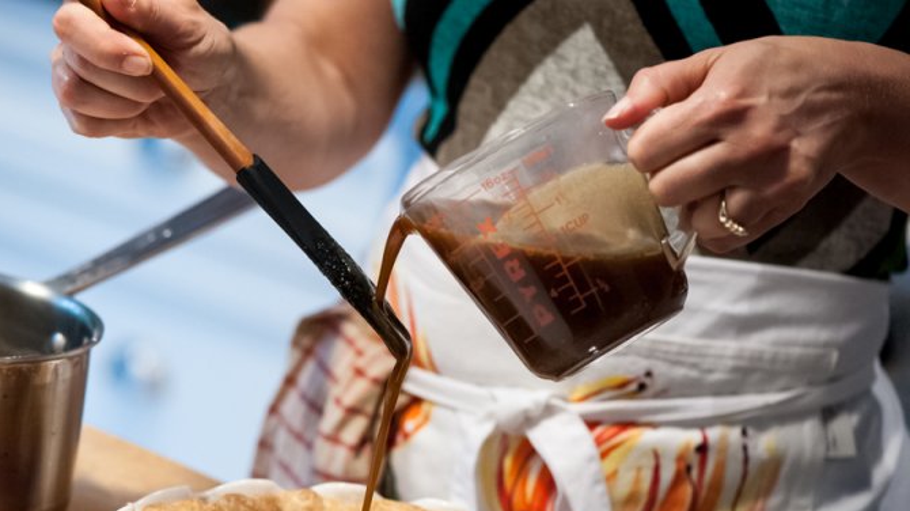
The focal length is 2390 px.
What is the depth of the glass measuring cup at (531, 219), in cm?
104.5
